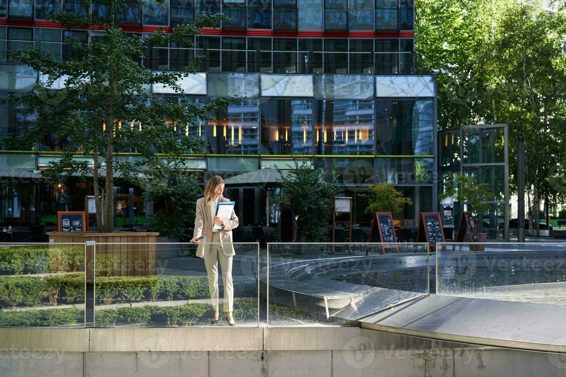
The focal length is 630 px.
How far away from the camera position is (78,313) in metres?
7.11

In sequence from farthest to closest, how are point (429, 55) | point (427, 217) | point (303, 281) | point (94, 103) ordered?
point (429, 55), point (427, 217), point (94, 103), point (303, 281)

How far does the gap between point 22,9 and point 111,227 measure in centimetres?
2062

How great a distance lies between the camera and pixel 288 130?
1123 inches

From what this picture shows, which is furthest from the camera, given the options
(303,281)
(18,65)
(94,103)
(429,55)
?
(429,55)

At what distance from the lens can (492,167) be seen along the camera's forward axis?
88.2ft

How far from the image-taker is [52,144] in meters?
27.1

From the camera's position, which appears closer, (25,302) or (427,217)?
(25,302)

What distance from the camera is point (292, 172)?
22.2m

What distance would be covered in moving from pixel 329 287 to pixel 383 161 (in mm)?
20503

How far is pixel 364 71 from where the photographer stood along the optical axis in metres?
29.7

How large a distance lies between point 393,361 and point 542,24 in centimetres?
3198

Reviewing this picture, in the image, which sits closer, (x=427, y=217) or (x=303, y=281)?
(x=303, y=281)

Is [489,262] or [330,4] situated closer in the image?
[489,262]

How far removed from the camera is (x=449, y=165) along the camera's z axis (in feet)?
95.8

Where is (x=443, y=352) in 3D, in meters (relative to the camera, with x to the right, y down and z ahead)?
(1.78, 1.83, 7.00)

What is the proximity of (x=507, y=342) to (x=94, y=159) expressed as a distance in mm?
8877

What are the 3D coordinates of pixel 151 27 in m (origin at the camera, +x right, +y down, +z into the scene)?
(-6.28, -7.67, 30.00)

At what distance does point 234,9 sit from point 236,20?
0.55 meters

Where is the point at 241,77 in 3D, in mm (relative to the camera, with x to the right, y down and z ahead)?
(-1858, -4957, 28031)

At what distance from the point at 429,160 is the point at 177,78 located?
17690mm

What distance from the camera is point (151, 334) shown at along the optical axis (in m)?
7.05

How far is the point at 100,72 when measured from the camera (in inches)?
495
